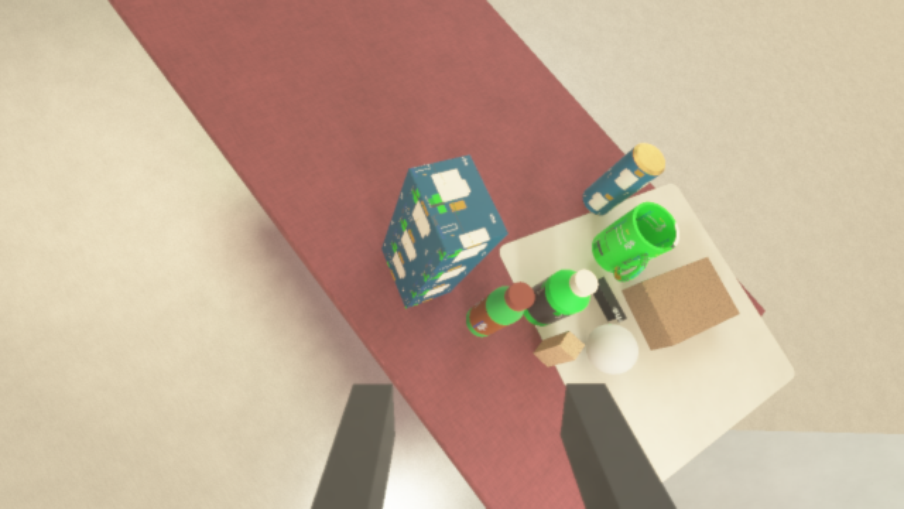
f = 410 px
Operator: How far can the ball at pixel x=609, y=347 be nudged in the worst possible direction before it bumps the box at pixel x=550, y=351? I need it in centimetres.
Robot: roughly 3.2 centimetres
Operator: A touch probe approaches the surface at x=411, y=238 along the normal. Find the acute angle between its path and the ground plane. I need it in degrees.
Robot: roughly 0 degrees
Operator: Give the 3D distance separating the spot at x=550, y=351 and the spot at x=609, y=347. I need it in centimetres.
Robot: roughly 7.8 centimetres
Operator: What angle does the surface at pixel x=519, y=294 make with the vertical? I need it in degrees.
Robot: roughly 89 degrees
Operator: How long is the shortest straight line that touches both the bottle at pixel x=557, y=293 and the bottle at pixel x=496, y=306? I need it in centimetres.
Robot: roughly 4.3 centimetres
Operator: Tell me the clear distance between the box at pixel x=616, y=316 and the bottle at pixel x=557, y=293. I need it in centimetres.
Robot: roughly 6.5 centimetres
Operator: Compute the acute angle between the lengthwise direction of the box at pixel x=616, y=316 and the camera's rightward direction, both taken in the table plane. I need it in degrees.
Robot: roughly 64 degrees
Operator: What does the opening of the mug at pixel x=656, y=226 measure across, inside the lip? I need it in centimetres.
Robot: roughly 6.7 centimetres
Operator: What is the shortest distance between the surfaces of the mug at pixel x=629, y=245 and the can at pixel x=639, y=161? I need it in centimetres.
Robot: roughly 2.5 centimetres
